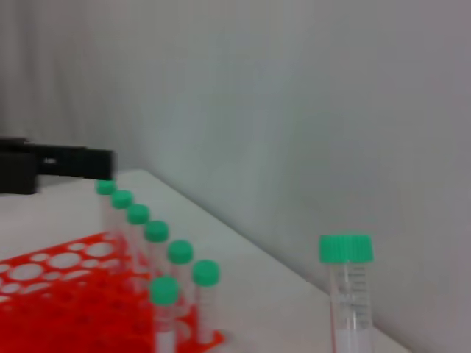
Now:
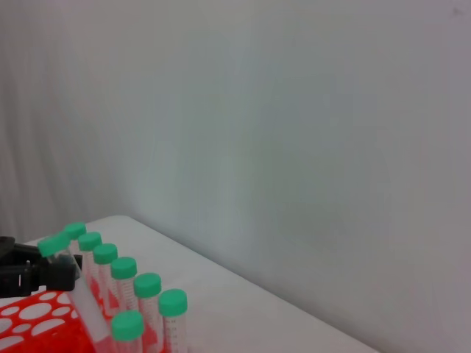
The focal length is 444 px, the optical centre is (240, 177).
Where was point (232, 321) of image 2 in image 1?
[250, 290]
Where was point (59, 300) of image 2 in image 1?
[88, 252]
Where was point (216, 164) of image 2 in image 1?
[248, 135]
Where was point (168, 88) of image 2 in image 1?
[207, 51]
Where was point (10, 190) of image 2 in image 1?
[28, 129]
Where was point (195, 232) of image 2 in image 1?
[217, 198]
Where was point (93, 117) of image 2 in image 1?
[123, 68]
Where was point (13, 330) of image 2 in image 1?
[42, 276]
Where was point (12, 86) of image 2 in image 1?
[40, 24]
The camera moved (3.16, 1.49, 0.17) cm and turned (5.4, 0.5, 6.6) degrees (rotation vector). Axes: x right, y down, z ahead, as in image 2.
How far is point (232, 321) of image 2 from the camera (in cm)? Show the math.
Match in image 1: (250, 290)
Lens distortion: small
Without the rotation = (250, 290) rotated by (-5.4, -0.5, -6.6) degrees = (262, 334)
Parallax in x = 262 - 232 = 30 px
Pixels from centre = 262 - 240 = 22 px
Depth = (focal length * move right - pixels from centre * move ahead) / parallax = (444 * 3.16 - 22 * 0.17) / 30 = (1403.04 - 3.74) / 30 = 1399.3 / 30 = 46.6 cm
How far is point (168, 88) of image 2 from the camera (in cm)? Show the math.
Match in image 1: (207, 51)
Lens distortion: small
Without the rotation = (207, 51) rotated by (-5.4, -0.5, -6.6) degrees = (192, 100)
Parallax in x = 192 - 168 = 24 px
Pixels from centre = 192 - 240 = -48 px
Depth = (focal length * move right - pixels from centre * move ahead) / parallax = (444 * 3.16 - (-48) * 0.17) / 24 = (1403.04 - (-8.16)) / 24 = 1411.2 / 24 = 58.8 cm
